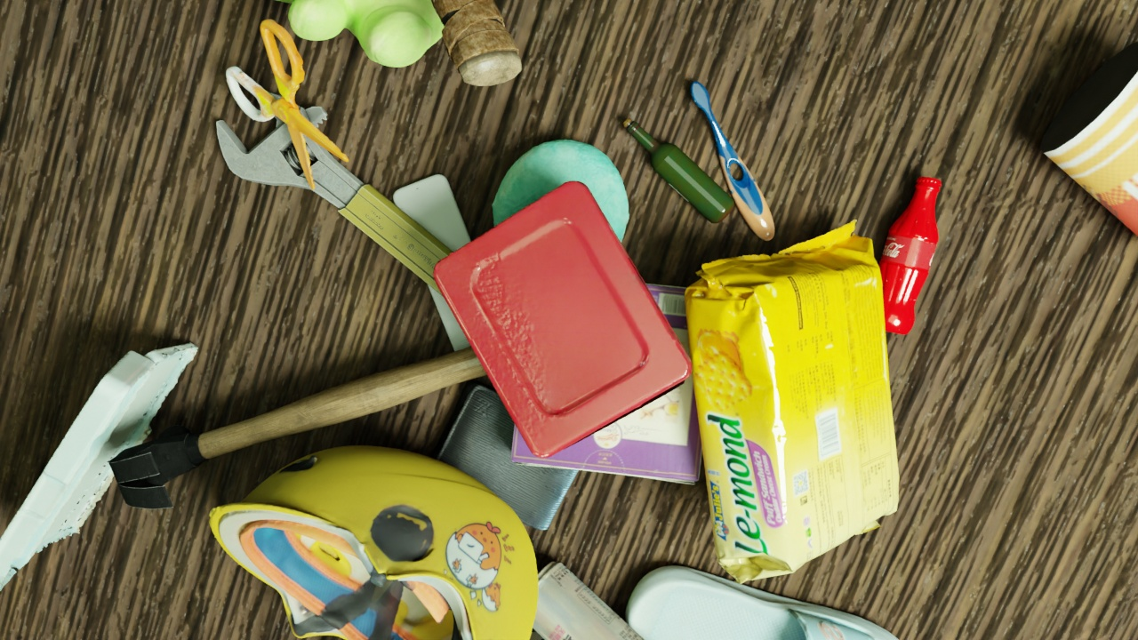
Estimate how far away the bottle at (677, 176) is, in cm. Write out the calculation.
Opposite edges: (623, 119), (727, 216)
Real size ≈ 10.8 cm
Apparent size = √((727 − 623)² + (216 − 119)²) = 142 px
Focal length ≈ 820 px
Distance from the camera = focal length × real size ÷ apparent size = 820 × 10.8 ÷ 142 = 62.4 cm
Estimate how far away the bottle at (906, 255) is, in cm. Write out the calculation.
Opposite edges: (934, 177), (888, 332)
Real size ≈ 12.3 cm
Apparent size = √((934 − 888)² + (332 − 177)²) = 162 px
Distance from the camera = focal length × real size ÷ apparent size = 820 × 12.3 ÷ 162 = 62.3 cm
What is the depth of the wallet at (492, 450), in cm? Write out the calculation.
Opposite edges: (455, 417), (563, 499)
Real size ≈ 11.0 cm
Apparent size = √((563 − 455)² + (499 − 417)²) = 136 px
Distance from the camera = focal length × real size ÷ apparent size = 820 × 11.0 ÷ 136 = 66.3 cm
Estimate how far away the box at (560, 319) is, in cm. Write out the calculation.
Opposite edges: (503, 221), (618, 419)
Real size ≈ 15.9 cm
Apparent size = √((618 − 503)² + (419 − 221)²) = 229 px
Distance from the camera = focal length × real size ÷ apparent size = 820 × 15.9 ÷ 229 = 56.9 cm
